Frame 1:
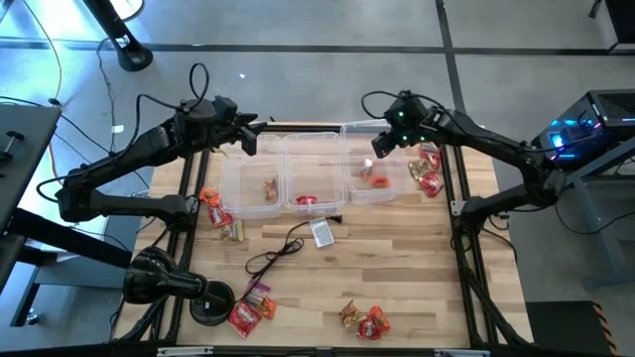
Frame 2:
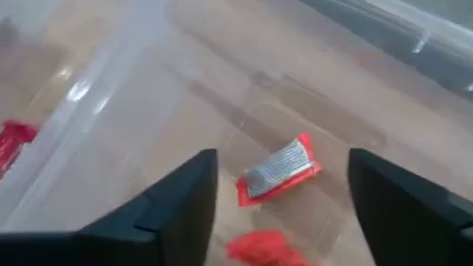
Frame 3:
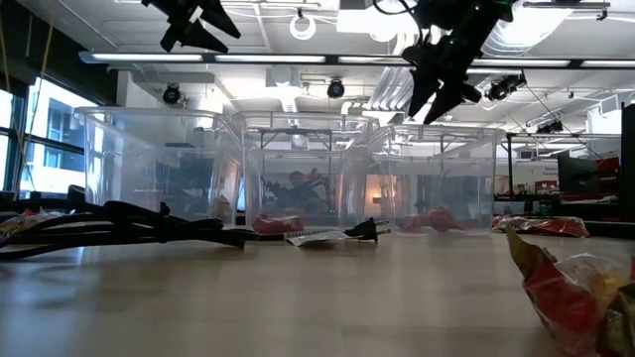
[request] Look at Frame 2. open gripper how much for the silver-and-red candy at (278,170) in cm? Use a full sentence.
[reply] Width-wise, the silver-and-red candy at (278,170) comes in at 3.2 cm.
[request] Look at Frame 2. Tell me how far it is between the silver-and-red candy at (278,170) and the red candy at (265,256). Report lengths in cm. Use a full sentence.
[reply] Between the silver-and-red candy at (278,170) and the red candy at (265,256), the distance is 7.3 cm.
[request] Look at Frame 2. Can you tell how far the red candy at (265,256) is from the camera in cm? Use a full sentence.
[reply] The red candy at (265,256) sits 28.5 cm from the camera.
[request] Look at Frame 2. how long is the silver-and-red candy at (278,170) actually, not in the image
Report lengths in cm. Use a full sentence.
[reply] The overall length of the silver-and-red candy at (278,170) works out to 7.7 cm.
